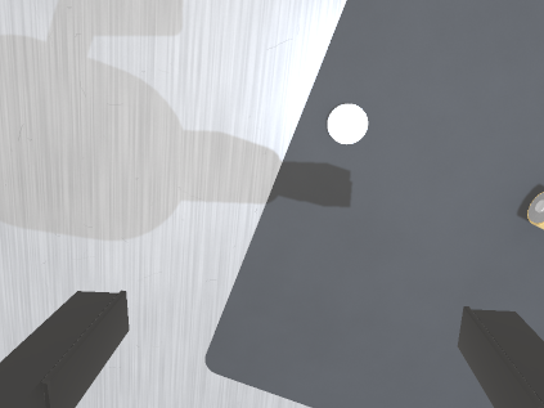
- i need the depth for the coin near (347, 124)
(Unit: m) Reply in plain English.
- About 0.184 m.
- How much distance separates the camera from pixel (497, 46)? (Unit: m) Reply in plain English.
- Maybe 0.170 m.
- Is pixel (275, 44) out past 0.3 m from the camera?
- no
